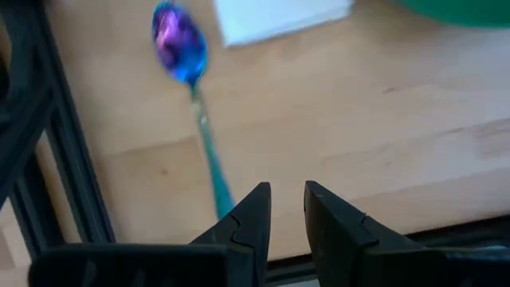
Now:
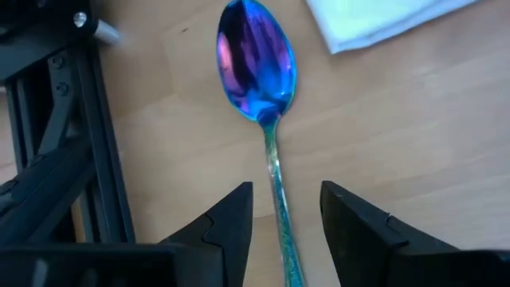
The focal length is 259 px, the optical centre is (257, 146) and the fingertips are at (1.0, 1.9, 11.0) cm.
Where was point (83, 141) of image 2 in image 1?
[45, 84]
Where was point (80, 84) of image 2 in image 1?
[32, 31]
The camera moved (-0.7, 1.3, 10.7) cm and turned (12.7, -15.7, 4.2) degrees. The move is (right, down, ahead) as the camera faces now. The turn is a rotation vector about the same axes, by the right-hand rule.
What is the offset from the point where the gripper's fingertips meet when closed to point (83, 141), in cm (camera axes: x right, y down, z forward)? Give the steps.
Same point in image 1: (45, 84)
Lens distortion: small
Corrected for the turn = (45, 84) rotated by (-12.7, 15.7, -4.2) degrees = (145, 158)
Disparity in x = 145 - 83 = 62 px
Pixels from centre = 145 - 257 = -112 px
Depth = (focal length * move right - pixels from centre * move ahead) / disparity = (259 * (-0.7) - (-112) * 10.7) / 62 = (-181.3 - (-1198.4)) / 62 = 1017.1 / 62 = 16.4 cm
Right of the camera = (x - centre x) * depth / focal length = (83 - 257) * 16.4 / 259 = -11.0 cm
Down from the camera = (y - centre y) * depth / focal length = (141 - 146) * 16.4 / 259 = -0.3 cm
From the fingertips = (right, down, depth) - fingertips = (-11.0, -0.3, 16.4) - (1.0, 1.9, 11.0) = (-12.0, -2.2, 5.4) cm
Between the fingers? no
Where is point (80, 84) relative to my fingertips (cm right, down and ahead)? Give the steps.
Same point in image 1: (32, 31)
Lens distortion: small
Corrected for the turn = (32, 31) rotated by (-12.7, 15.7, -4.2) degrees = (139, 118)
Disparity in x = 139 - 80 = 59 px
Pixels from centre = 139 - 257 = -118 px
Depth = (focal length * move right - pixels from centre * move ahead) / disparity = (259 * (-0.7) - (-118) * 10.7) / 59 = (-181.3 - (-1262.6)) / 59 = 1081.3 / 59 = 18.3 cm
Right of the camera ≈ -12.7 cm
Down from the camera ≈ -4.5 cm
From the fingertips = (right, down, depth) - fingertips = (-12.7, -4.5, 18.3) - (1.0, 1.9, 11.0) = (-13.7, -6.4, 7.3) cm
Between the fingers? no
